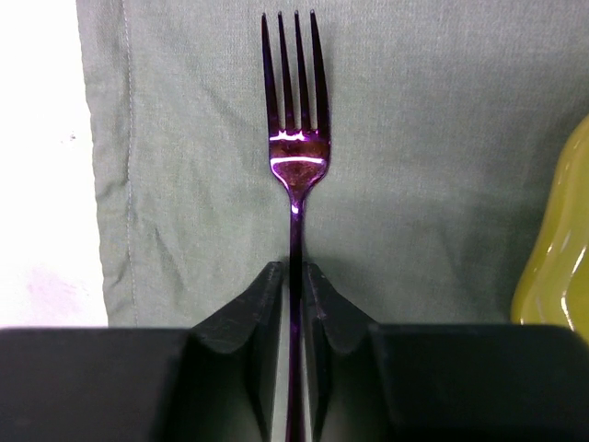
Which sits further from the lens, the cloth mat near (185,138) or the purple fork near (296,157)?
the cloth mat

